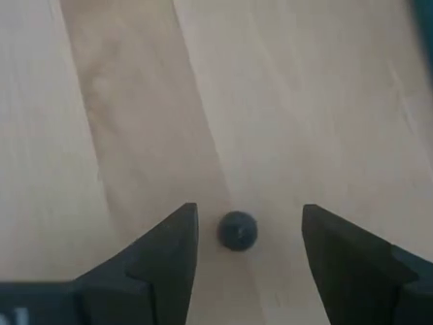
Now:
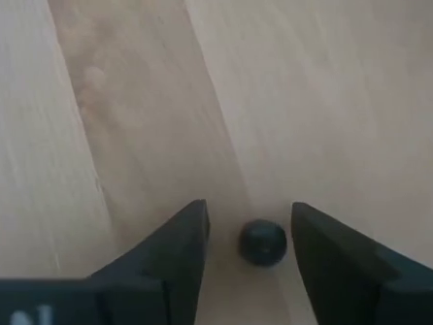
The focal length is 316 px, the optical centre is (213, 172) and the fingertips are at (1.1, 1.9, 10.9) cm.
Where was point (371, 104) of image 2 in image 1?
[333, 122]
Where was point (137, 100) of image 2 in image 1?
[136, 108]
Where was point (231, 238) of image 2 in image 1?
[212, 228]
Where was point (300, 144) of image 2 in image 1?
[273, 152]
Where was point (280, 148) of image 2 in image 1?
[256, 155]
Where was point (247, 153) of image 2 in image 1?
[228, 158]
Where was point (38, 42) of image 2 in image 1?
[56, 57]
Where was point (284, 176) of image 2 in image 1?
[259, 177]
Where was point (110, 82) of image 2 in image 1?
[114, 92]
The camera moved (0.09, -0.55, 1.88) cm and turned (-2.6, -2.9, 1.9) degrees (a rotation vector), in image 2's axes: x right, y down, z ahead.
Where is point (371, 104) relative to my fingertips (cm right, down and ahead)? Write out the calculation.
Match in image 1: (333, 122)
Lens distortion: small
With the camera's turn undone = (333, 122) rotated by (2.6, 2.9, -1.9) degrees = (351, 102)
Parallax in x = 351 − 371 = -20 px
Pixels from centre = 351 − 213 = 138 px
Depth = (focal length × move right − pixels from centre × move ahead) ÷ parallax = (316 × 0.09 − 138 × 1.88) ÷ (-20) = (28.44 − 259.44) ÷ (-20) = -231 ÷ (-20) = 11.6 cm
Right of the camera = (x − centre x) × depth ÷ focal length = (371 − 213) × 11.6 ÷ 316 = 5.8 cm
Down from the camera = (y − centre y) × depth ÷ focal length = (104 − 172) × 11.6 ÷ 316 = -2.5 cm
Offset = (right, down, depth) − fingertips = (5.8, -2.5, 11.6) − (1.1, 1.9, 10.9) = (4.7, -4.4, 0.7) cm
Is that point where the fingertips would close? no
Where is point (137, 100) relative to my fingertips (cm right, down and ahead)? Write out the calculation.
Match in image 1: (136, 108)
Lens distortion: small
With the camera's turn undone = (136, 108) rotated by (2.6, 2.9, -1.9) degrees = (150, 96)
Parallax in x = 150 − 137 = 13 px
Pixels from centre = 150 − 213 = -63 px
Depth = (focal length × move right − pixels from centre × move ahead) ÷ parallax = (316 × 0.09 − (-63) × 1.88) ÷ 13 = (28.44 − (-118.44)) ÷ 13 = 146.88 ÷ 13 = 11.3 cm
Right of the camera = (x − centre x) × depth ÷ focal length = (137 − 213) × 11.3 ÷ 316 = -2.7 cm
Down from the camera = (y − centre y) × depth ÷ focal length = (100 − 172) × 11.3 ÷ 316 = -2.6 cm
Offset = (right, down, depth) − fingertips = (-2.7, -2.6, 11.3) − (1.1, 1.9, 10.9) = (-3.8, -4.5, 0.4) cm
Is that point where the fingertips would close? no
